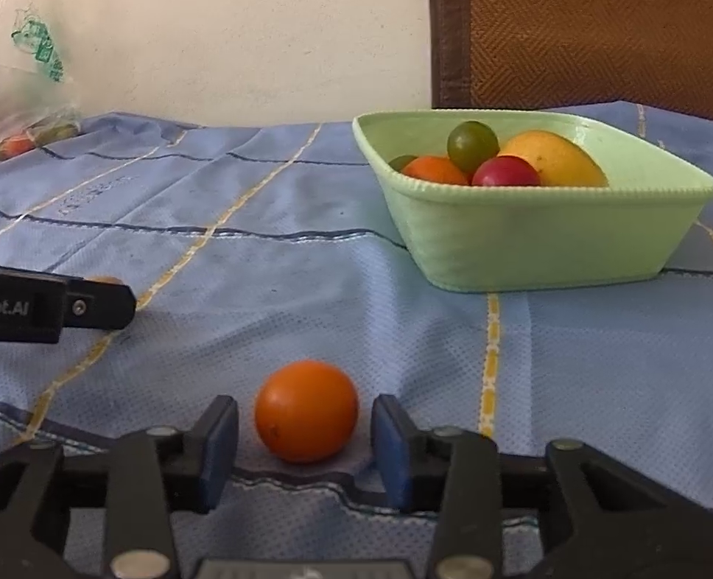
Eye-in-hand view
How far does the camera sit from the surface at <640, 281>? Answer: About 24.8 centimetres from the camera.
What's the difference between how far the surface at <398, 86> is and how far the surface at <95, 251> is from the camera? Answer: The surface at <398, 86> is farther by 21.4 centimetres.
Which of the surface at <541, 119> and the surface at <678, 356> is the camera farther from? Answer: The surface at <541, 119>, it's more distant.
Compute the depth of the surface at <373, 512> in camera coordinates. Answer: Depth: 14.2 centimetres.
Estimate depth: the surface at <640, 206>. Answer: It's roughly 21.2 centimetres from the lens.
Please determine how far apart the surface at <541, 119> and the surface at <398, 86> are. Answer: Just about 18.6 centimetres.
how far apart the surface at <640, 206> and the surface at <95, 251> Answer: Straight line: 28.1 centimetres.
